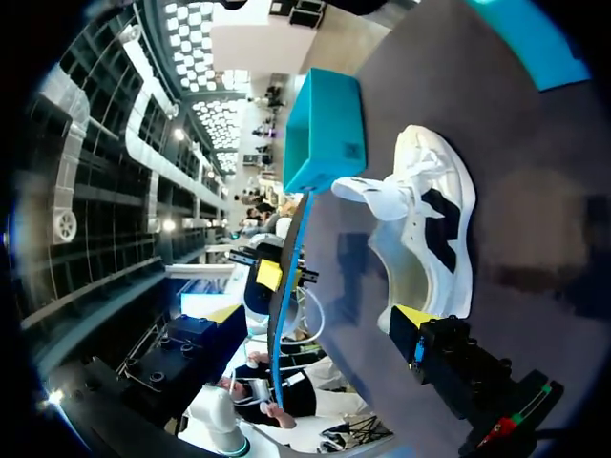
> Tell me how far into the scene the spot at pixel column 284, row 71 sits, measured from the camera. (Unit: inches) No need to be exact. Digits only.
179
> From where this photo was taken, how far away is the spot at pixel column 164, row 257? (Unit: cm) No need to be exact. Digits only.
577
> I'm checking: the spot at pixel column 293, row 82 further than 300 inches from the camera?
No.
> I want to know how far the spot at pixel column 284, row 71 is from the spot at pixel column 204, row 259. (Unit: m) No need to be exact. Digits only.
7.54
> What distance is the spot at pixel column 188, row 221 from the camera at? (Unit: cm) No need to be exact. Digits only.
697
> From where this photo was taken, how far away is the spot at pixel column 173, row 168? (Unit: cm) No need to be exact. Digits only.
550
